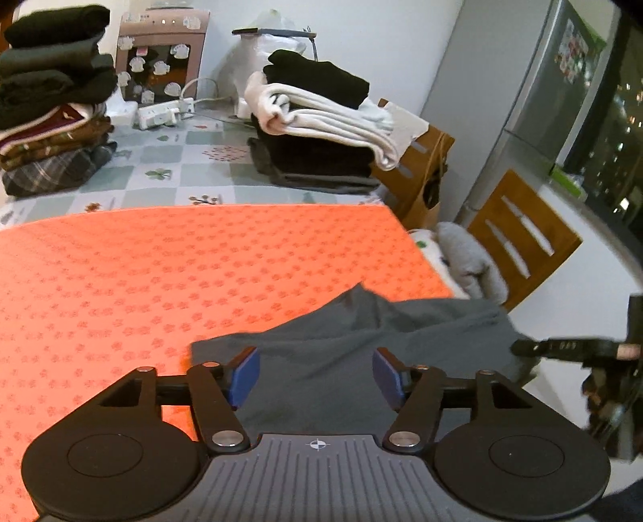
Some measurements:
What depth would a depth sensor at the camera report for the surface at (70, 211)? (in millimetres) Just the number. 362
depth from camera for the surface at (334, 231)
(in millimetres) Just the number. 482
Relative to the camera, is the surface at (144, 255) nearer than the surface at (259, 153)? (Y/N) Y
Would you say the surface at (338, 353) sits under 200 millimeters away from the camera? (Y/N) N
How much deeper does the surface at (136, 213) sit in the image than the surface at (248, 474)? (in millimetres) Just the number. 346
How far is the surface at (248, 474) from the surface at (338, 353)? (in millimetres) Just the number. 256
